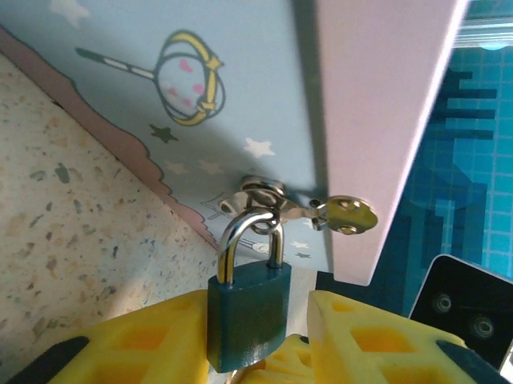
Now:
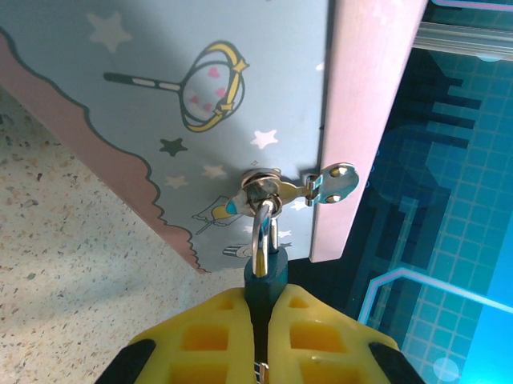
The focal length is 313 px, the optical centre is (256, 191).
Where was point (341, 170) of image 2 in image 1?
moved
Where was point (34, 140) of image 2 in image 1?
[107, 199]
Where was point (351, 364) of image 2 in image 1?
on the gripper
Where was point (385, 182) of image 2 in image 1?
[415, 188]
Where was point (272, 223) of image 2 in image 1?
moved
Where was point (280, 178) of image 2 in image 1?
moved
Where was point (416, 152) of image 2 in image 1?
[440, 152]
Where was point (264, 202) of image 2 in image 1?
moved
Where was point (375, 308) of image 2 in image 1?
hidden
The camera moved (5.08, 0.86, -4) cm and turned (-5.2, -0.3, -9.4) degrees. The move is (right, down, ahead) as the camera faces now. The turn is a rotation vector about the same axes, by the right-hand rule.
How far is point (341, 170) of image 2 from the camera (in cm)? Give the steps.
In image 1: it moved, so can't triangulate
Depth by eye ≈ 8.0 cm
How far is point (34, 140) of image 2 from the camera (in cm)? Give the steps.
In image 1: (107, 199)
Lens distortion: small
With the camera's turn undone = (107, 199) rotated by (5.2, 0.3, 9.4) degrees = (111, 146)
Disparity in x = 111 - 34 = 77 px
Pixels from centre = 111 - 256 = -145 px
Depth = (focal length · move right - pixels from centre · move ahead) / disparity = (313 · 5.08 - (-145) · (-4)) / 77 = (1590.04 - 580) / 77 = 1010.04 / 77 = 13.1 cm
